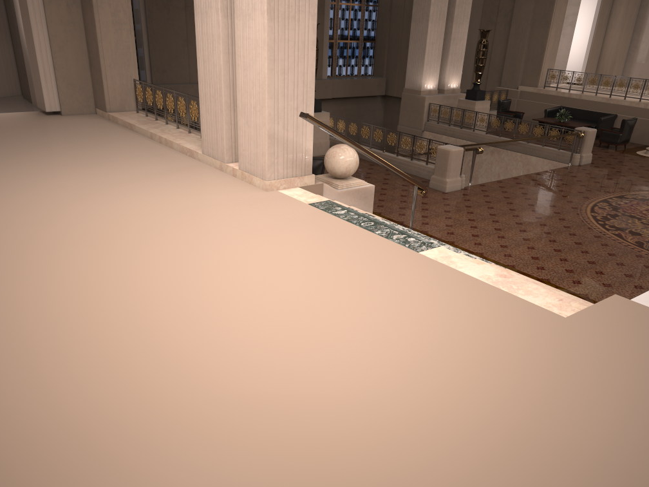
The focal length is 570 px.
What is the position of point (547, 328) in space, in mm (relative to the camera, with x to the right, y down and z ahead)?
(1653, 626, 4156)

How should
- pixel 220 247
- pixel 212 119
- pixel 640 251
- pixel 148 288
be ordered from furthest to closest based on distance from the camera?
pixel 640 251, pixel 212 119, pixel 220 247, pixel 148 288

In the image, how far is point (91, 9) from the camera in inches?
427

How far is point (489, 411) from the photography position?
3180mm

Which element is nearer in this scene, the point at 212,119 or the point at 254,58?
the point at 254,58

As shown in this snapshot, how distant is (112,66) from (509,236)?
7.94m

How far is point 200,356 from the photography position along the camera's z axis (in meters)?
3.60

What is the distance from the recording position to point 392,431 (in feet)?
9.77

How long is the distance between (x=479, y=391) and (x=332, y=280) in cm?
177

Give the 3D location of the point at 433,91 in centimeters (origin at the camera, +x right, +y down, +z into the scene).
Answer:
(328, -454, 1771)

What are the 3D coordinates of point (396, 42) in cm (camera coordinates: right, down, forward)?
(295, -820, 2446)

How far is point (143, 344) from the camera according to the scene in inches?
146

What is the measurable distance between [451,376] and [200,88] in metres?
6.00

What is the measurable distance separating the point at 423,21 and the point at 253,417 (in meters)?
16.0

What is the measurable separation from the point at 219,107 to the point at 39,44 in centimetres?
540

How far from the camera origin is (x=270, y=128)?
6.99 metres

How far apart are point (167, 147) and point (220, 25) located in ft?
8.52

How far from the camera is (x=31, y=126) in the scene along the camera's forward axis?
10.4 meters

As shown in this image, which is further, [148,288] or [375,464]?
[148,288]

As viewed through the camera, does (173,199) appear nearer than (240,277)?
No

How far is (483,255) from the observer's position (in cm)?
815

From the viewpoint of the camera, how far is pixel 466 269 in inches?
202

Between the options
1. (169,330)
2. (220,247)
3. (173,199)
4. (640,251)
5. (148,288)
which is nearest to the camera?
(169,330)
